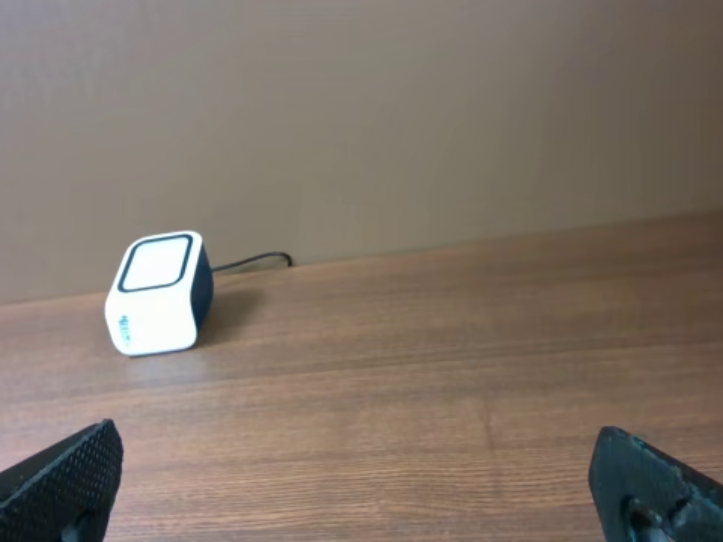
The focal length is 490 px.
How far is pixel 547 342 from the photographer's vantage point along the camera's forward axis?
41.9cm

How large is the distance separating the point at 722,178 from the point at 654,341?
0.325m

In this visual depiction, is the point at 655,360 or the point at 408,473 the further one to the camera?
the point at 655,360

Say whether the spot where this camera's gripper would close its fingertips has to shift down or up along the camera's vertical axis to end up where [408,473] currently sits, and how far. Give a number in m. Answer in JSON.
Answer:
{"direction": "down", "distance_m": 0.097}

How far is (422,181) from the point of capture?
597mm

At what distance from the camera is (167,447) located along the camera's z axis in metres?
0.371

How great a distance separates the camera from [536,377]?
0.383 meters

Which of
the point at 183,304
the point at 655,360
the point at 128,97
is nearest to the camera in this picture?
the point at 655,360

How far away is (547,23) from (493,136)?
127 millimetres

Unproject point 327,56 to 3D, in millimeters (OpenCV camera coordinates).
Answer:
(-37, -235, 533)

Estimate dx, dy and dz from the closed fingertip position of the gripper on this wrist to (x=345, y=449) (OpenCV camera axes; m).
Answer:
(-0.010, 0.091, 0.248)

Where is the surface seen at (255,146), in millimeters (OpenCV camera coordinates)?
(-126, -148, 579)

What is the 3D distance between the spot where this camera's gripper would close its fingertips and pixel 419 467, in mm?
247

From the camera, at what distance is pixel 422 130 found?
569mm

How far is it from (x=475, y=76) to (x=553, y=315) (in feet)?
0.910

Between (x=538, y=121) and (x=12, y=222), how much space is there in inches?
26.34

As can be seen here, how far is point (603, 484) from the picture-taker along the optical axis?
0.091 m

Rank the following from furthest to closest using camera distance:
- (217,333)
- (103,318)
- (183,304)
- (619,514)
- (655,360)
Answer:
1. (103,318)
2. (217,333)
3. (183,304)
4. (655,360)
5. (619,514)

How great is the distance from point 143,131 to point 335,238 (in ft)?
0.859

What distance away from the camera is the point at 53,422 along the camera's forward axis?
0.421 metres

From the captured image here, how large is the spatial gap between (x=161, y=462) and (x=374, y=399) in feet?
0.541

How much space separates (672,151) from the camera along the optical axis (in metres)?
0.579

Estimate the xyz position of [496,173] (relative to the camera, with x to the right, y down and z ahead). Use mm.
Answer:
(163, -118, 593)

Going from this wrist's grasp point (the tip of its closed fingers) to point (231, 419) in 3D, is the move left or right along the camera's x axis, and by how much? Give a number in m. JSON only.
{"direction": "left", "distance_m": 0.103}

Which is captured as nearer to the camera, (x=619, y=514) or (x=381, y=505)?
(x=619, y=514)

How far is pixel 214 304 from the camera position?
0.579m

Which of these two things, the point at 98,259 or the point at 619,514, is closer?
the point at 619,514
